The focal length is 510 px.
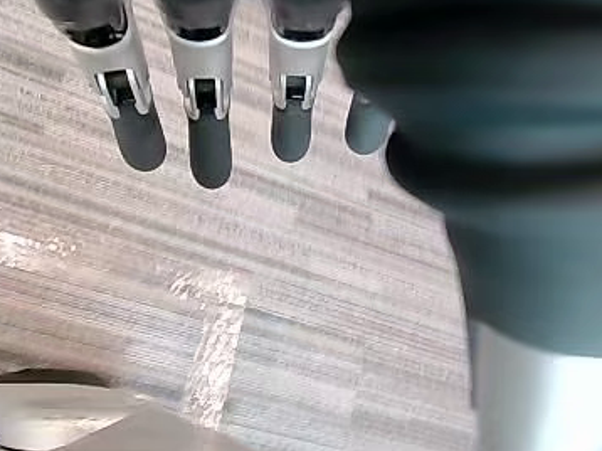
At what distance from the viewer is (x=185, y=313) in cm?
57.7

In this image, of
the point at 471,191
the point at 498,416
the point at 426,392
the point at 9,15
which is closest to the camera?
the point at 471,191

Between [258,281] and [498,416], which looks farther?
[258,281]

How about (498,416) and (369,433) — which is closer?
(498,416)

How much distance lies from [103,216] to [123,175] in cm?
5.4

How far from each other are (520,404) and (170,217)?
546mm

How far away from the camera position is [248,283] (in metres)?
0.61

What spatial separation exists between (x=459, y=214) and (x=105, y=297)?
0.54 metres

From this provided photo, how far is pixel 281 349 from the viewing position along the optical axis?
2.030ft

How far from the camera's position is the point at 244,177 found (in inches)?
25.11

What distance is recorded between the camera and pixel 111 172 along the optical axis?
56.9cm

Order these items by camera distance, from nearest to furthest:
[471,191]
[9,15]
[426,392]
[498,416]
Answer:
[471,191], [498,416], [9,15], [426,392]

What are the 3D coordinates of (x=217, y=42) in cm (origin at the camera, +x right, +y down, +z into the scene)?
(-2.2, -4.9, 13.5)

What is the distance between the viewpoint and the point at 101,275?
544mm

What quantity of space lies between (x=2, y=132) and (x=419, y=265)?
552 mm

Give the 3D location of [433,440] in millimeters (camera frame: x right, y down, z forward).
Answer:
(176, 287, 688)

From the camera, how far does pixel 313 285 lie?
2.137 feet

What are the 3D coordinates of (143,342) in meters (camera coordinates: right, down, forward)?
(-0.176, 0.132, 0.551)

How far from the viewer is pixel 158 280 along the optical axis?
57.0 centimetres

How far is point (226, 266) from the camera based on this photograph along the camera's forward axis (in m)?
0.61

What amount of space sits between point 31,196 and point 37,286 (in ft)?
0.33

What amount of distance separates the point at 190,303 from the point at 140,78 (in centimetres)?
46.5

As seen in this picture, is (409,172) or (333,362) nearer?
(409,172)
